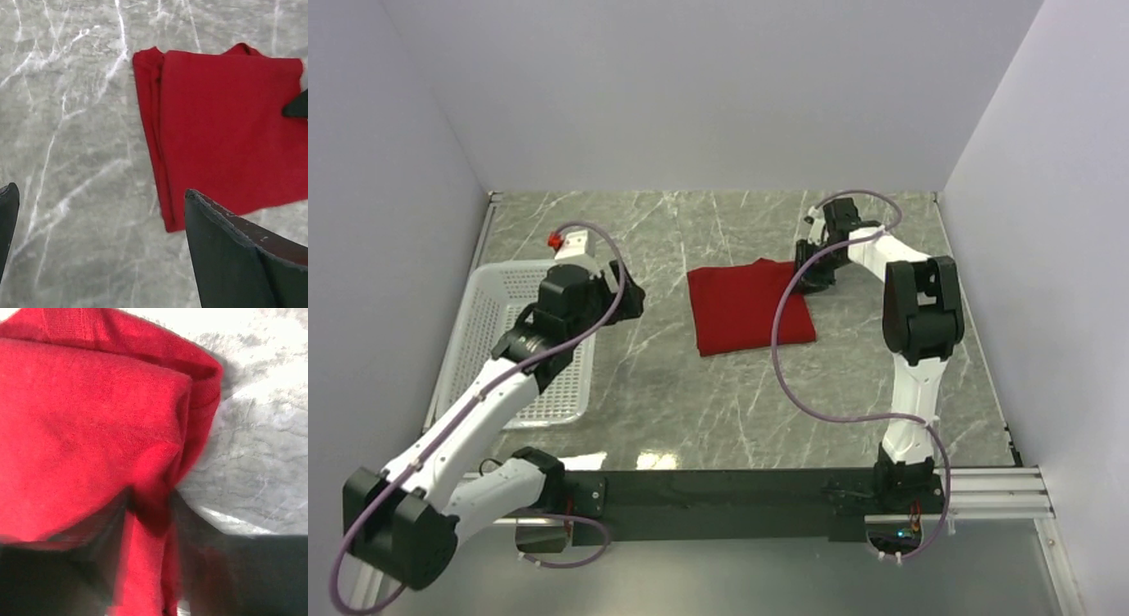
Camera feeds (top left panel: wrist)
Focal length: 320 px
Advance the TCP 10 cm along its approach direction: would it remain short of the folded shirt near <235, 147>? Reply YES or NO.
YES

How much lateral travel brings the tool tip in line with the folded shirt near <235, 147>? Tell me briefly.
About 15.9 cm to the right.

